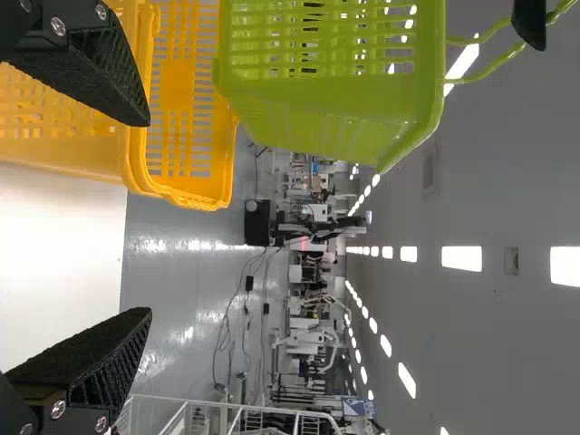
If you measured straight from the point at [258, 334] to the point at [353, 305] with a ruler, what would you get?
3.46 m.
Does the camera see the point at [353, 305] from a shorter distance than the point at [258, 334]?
No.
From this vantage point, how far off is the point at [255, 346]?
5.41 m.
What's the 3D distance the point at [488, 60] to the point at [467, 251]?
2.11 m.
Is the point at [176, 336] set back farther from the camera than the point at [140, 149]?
Yes.
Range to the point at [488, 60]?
3.79 m.
